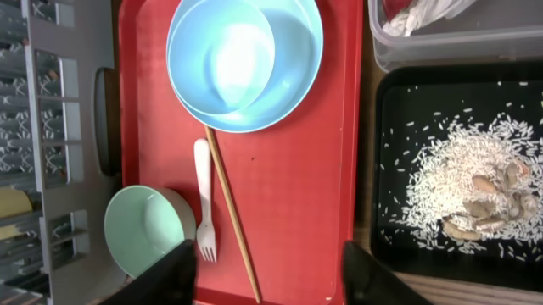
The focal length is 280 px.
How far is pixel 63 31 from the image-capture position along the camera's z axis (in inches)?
12.45

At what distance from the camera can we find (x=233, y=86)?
323 millimetres

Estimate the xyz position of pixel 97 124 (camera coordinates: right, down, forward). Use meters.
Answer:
(-0.226, -0.037, 0.360)

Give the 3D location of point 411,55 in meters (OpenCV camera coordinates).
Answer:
(0.115, -0.077, 0.219)

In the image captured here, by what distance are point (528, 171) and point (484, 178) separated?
3.6cm

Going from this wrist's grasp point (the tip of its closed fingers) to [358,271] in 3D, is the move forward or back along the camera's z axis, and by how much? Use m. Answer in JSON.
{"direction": "back", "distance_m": 0.018}

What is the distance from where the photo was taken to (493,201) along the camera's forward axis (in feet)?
0.821

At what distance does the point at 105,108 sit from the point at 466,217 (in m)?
0.441

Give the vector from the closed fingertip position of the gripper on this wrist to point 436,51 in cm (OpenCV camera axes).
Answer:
(12.2, -10.8, 10.4)

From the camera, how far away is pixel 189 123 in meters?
0.349

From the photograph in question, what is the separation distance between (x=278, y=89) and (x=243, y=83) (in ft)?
0.149

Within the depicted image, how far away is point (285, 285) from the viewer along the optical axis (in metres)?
0.328

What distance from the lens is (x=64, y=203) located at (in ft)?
1.054

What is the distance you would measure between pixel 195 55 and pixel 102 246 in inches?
11.07

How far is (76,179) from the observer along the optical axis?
1.102 ft

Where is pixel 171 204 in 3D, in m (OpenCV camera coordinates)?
(-0.113, 0.062, 0.320)

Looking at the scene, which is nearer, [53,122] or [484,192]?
[484,192]

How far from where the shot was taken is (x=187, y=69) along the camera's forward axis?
31.8 cm

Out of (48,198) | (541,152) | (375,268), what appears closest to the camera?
(375,268)

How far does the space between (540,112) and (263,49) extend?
266 mm

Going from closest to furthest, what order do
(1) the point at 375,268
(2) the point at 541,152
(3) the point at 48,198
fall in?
1. (1) the point at 375,268
2. (2) the point at 541,152
3. (3) the point at 48,198

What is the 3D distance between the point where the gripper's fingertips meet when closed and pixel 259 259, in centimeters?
25.9

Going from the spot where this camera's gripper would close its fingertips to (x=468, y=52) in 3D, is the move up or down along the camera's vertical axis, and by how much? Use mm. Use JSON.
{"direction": "up", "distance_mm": 108}

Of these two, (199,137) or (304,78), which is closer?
(304,78)

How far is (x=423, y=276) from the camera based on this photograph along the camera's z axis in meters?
0.282

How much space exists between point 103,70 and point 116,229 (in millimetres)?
211
